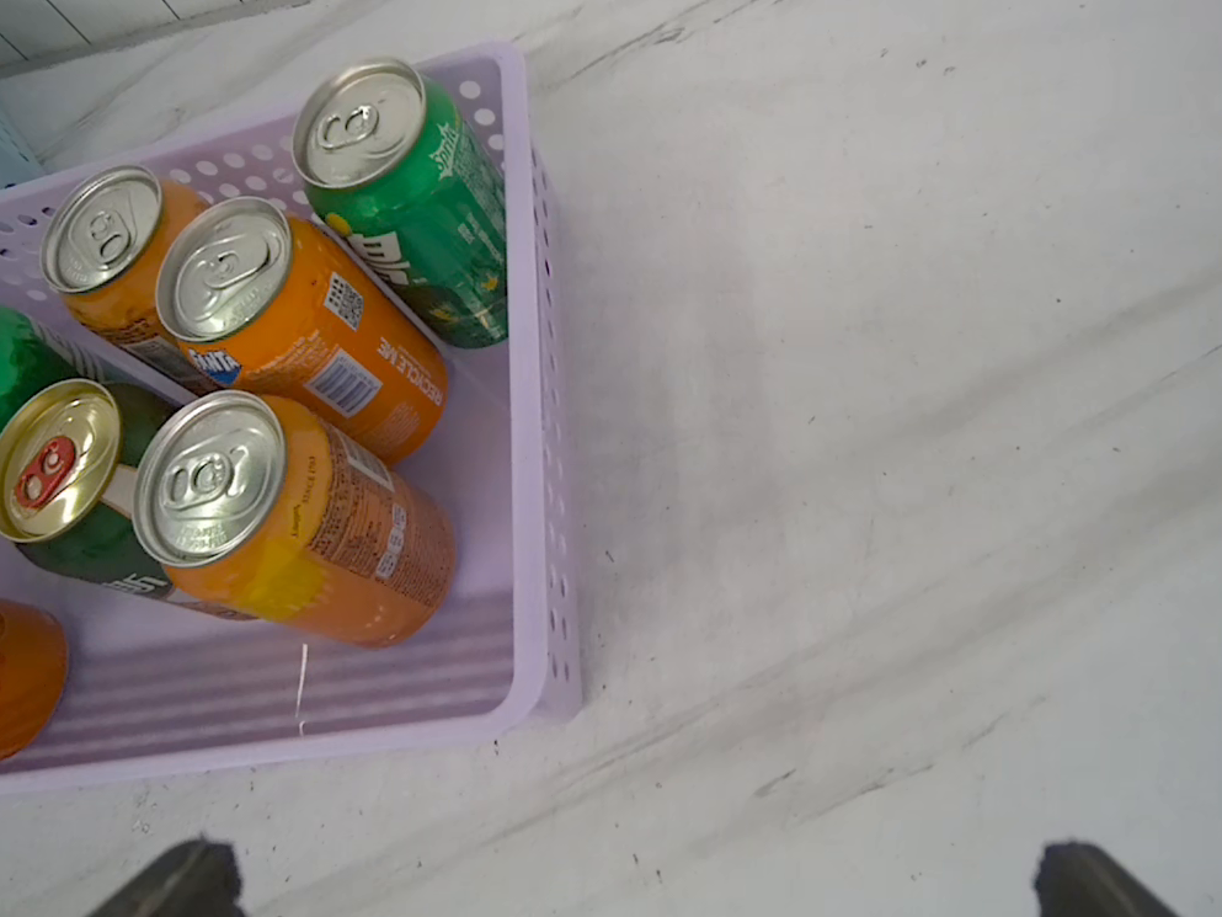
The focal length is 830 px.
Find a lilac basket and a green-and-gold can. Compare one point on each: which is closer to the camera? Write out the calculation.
Lilac basket: pixel (187, 689), depth ≈ 36.7 cm
Green-and-gold can: pixel (400, 172), depth ≈ 29.2 cm
Depths: 29.2 < 36.7
Answer: green-and-gold can
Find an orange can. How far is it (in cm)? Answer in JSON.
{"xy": [277, 315], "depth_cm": 28.4}
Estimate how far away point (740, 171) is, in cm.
39.0
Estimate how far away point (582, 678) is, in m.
0.322
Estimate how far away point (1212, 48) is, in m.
0.352
